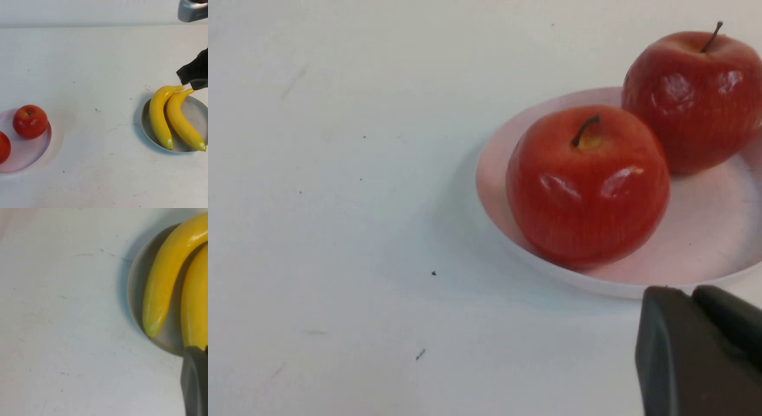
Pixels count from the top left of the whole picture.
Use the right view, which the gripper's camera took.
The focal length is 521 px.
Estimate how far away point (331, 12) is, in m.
0.615
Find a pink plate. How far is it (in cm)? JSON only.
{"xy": [494, 186], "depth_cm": 32.8}
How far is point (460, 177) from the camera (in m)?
0.357
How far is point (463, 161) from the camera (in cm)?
37.0
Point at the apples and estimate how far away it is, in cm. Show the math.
Pixel: (586, 186)
Endpoints: (510, 209), (665, 163)
Size in pixels = √((665 - 510)² + (209 - 163)²) = 162 px
Real size ≈ 7.5 cm
Distance = focal length · real size / size in pixels = 521 · 7.5 / 162 = 24.1 cm
